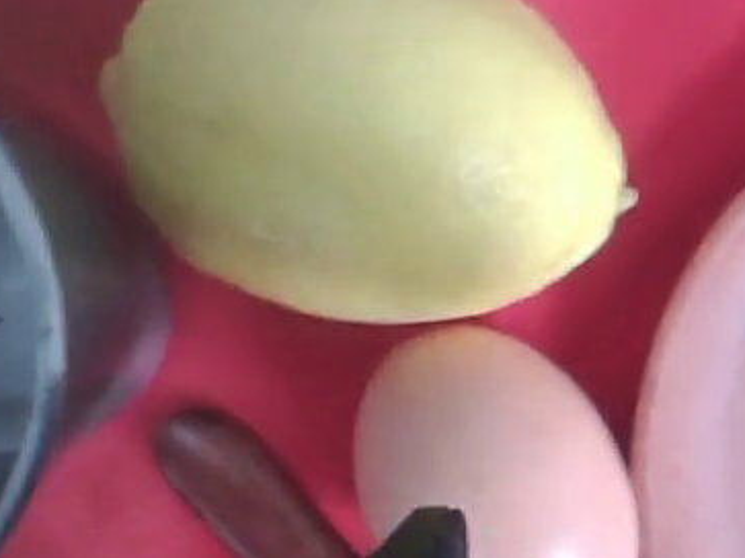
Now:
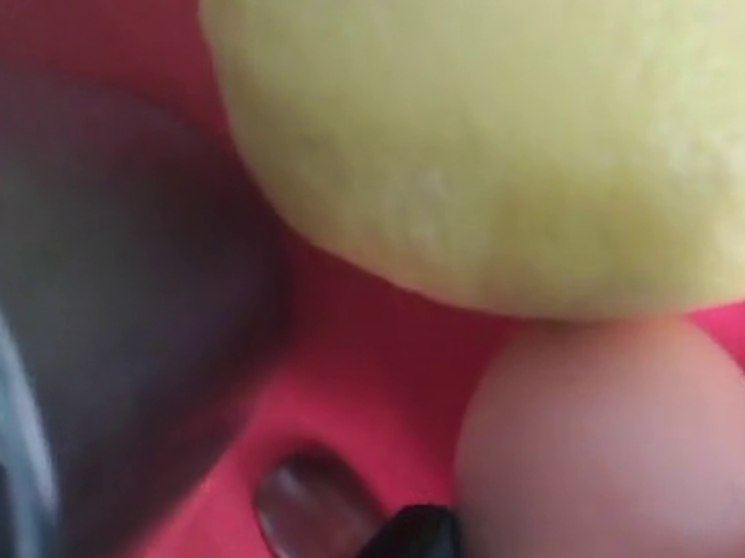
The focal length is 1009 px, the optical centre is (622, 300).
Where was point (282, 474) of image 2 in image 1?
[176, 428]
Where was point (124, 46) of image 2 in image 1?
[41, 101]
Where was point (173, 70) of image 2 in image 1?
[81, 117]
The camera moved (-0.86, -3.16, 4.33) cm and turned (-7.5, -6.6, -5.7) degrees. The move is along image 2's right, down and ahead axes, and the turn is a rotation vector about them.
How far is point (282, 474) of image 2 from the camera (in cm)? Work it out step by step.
In image 1: (176, 428)
Lens distortion: small
With the camera's turn undone = (176, 428) rotated by (7.5, 6.6, 5.7) degrees = (307, 256)
Shift in y = 256 - 474 = -218 px
Pixels from centre = 256 - 300 = -44 px
Depth = (focal length * move down - pixels from centre * move ahead) / shift = (1009 * (-3.16) - (-44) * 4.33) / (-218) = (-3188.44 - (-190.52)) / (-218) = -2997.92 / (-218) = 13.8 cm
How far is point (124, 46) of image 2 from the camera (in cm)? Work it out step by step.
In image 1: (41, 101)
Lens distortion: small
With the camera's turn undone = (41, 101) rotated by (7.5, 6.6, 5.7) degrees = (196, -76)
Shift in y = -76 - 46 = -122 px
Pixels from centre = -76 - 300 = -376 px
Depth = (focal length * move down - pixels from centre * move ahead) / shift = (1009 * (-3.16) - (-376) * 4.33) / (-122) = (-3188.44 - (-1628.08)) / (-122) = -1560.36 / (-122) = 12.8 cm
